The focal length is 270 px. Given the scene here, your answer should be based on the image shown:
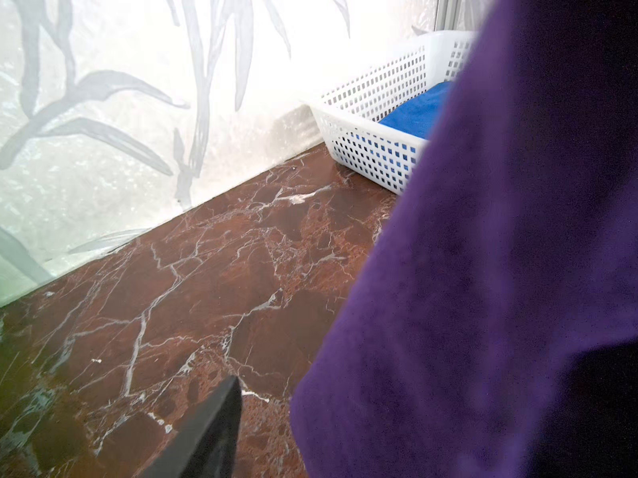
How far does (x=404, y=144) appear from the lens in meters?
0.259

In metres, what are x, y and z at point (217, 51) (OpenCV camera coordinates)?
(-0.140, -0.241, 0.369)

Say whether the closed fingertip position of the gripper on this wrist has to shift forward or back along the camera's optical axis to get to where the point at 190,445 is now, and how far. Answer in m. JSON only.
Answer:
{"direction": "back", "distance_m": 0.029}

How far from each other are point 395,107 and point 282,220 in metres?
0.309

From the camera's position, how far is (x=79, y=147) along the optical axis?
33.4 centimetres

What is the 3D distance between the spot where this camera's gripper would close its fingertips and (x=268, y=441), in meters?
0.145

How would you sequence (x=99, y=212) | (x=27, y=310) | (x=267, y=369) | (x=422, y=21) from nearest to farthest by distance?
(x=267, y=369)
(x=27, y=310)
(x=99, y=212)
(x=422, y=21)

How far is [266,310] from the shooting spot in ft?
0.906

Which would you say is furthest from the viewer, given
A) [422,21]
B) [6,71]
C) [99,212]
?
[422,21]

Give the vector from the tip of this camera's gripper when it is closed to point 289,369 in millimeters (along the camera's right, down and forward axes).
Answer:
(-26, 56, 140)

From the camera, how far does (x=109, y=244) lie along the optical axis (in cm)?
39.6

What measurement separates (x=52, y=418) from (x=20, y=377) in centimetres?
7.0

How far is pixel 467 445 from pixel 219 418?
7.2cm

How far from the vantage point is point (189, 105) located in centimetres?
38.1

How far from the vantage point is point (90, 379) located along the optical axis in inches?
9.96

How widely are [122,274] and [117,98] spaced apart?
0.669 feet

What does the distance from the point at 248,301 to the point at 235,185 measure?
0.217 m

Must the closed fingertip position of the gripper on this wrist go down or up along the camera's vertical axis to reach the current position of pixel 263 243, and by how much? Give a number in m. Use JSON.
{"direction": "up", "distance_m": 0.046}

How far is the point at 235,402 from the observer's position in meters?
0.090

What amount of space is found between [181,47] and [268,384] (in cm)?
38.8

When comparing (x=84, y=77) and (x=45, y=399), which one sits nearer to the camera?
(x=45, y=399)

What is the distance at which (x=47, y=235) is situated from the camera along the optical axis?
14.00 inches

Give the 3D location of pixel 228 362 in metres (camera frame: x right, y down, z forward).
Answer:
(-0.082, 0.105, 0.245)

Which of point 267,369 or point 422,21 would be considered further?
point 422,21

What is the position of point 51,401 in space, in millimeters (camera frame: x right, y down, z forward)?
(-241, 137, 244)

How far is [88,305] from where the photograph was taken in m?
0.313

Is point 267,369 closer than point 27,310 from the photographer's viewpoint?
Yes
